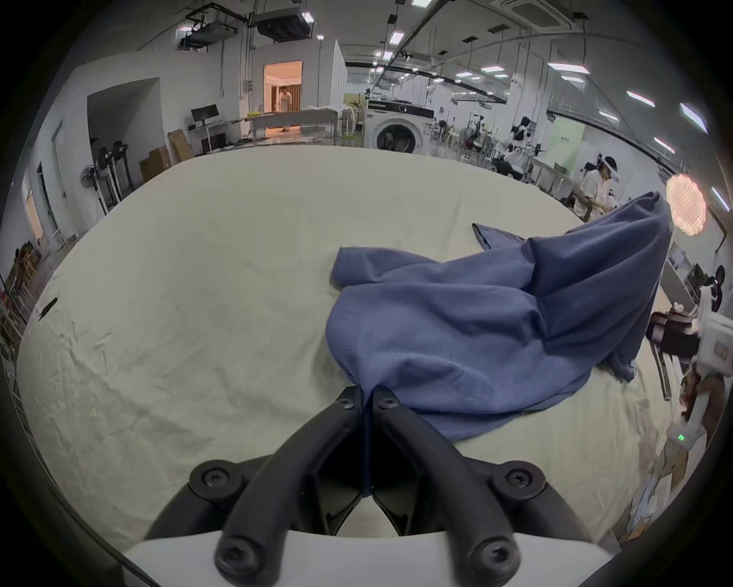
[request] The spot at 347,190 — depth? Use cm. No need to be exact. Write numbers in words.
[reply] thirty-nine centimetres
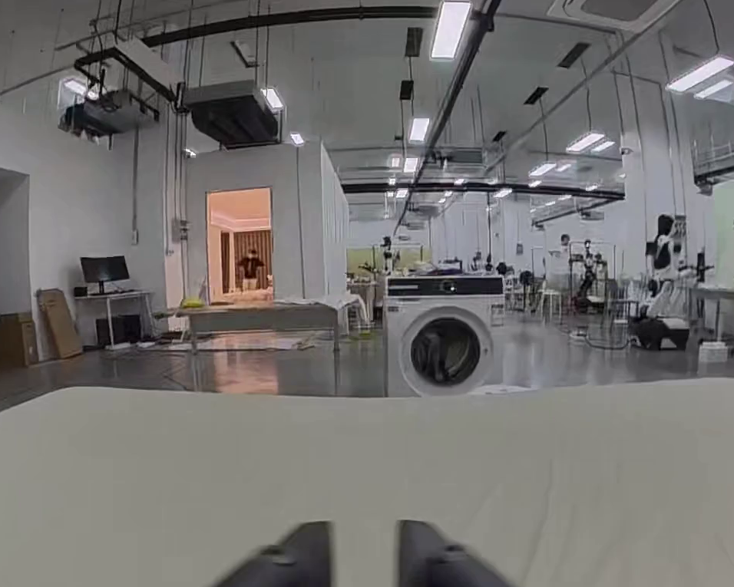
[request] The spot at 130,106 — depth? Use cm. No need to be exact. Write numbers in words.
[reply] five hundred fourteen centimetres
